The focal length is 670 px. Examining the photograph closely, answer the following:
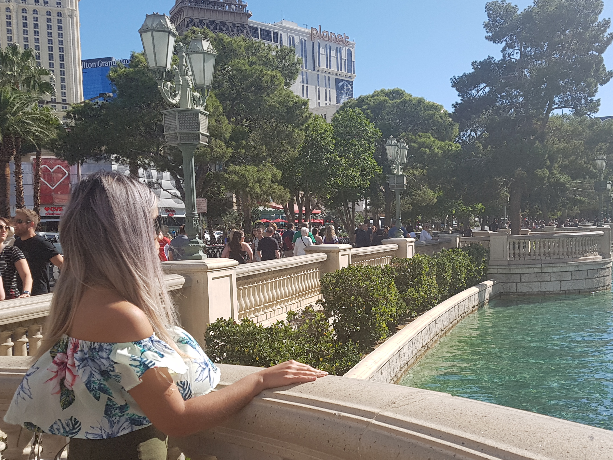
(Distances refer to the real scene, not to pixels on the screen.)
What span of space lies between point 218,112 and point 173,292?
2460 centimetres

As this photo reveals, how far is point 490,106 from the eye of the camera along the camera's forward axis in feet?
103

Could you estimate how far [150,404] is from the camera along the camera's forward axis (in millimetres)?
1813

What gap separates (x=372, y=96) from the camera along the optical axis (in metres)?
57.7

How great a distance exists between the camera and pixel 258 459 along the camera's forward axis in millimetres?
2064

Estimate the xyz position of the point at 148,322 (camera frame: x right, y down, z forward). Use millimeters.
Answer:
(-431, 255, 1880)

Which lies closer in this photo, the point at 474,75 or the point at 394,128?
the point at 474,75

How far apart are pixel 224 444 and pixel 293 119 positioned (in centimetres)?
3518

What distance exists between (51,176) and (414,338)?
1856 inches

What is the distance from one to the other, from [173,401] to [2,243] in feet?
18.4

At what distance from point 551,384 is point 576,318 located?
7.46 m

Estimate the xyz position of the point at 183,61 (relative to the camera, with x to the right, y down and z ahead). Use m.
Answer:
(-1.73, -2.38, 10.00)

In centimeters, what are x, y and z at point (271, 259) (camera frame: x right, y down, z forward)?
(-76, 65, 1476)

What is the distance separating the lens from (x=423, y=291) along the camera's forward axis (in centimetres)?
1434

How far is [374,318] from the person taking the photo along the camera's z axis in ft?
34.6

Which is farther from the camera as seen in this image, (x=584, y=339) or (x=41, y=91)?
(x=41, y=91)

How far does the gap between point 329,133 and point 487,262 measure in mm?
19633

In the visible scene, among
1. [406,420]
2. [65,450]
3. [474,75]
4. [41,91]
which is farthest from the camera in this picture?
[41,91]

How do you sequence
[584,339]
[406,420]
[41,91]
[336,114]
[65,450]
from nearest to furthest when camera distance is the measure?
[406,420] → [65,450] → [584,339] → [41,91] → [336,114]

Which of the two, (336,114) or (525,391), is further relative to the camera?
(336,114)

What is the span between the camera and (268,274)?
10.7m

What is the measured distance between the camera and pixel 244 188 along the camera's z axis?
31.9m

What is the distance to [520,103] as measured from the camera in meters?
31.1
